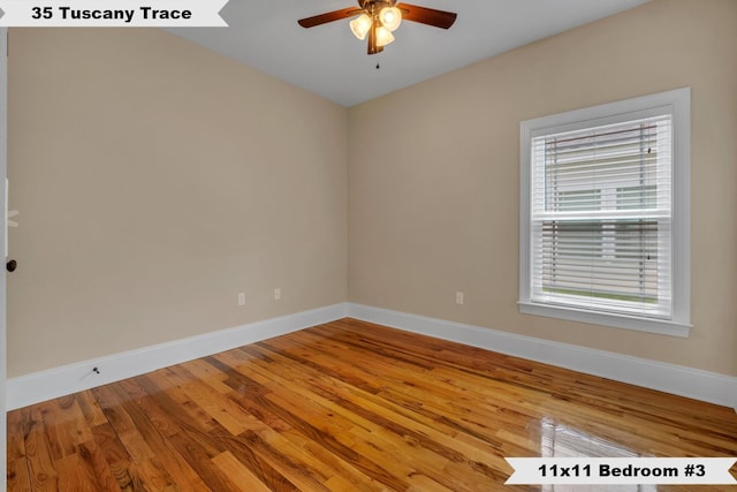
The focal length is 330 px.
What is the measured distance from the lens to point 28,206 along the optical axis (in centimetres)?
213

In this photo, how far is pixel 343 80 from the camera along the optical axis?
11.6 ft

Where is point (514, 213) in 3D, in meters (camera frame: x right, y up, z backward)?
(1.31, 0.29, -2.98)

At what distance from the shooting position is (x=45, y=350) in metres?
2.20

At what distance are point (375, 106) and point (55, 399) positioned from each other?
3.91m

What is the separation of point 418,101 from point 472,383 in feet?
9.28

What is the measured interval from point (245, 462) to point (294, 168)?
2.85 metres

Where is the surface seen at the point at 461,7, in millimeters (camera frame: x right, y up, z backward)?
(670, 1722, -2395)

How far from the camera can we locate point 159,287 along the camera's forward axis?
2701mm

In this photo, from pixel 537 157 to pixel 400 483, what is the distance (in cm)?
265

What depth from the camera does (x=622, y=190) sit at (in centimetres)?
248

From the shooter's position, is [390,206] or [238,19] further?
[390,206]

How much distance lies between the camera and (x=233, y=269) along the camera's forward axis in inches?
125

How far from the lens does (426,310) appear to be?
3586 millimetres

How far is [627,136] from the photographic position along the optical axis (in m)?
2.47

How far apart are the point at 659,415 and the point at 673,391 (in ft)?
1.38

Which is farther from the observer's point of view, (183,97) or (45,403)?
(183,97)

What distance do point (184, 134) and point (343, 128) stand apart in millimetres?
2007

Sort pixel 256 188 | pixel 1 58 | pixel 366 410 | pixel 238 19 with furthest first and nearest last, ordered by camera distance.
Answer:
pixel 256 188, pixel 238 19, pixel 366 410, pixel 1 58

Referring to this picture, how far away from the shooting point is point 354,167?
427cm

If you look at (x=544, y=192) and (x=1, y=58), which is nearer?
(x=1, y=58)

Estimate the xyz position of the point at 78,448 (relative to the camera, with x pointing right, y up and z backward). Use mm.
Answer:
(-1501, -1050, -1718)

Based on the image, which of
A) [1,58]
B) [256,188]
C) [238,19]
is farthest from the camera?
[256,188]
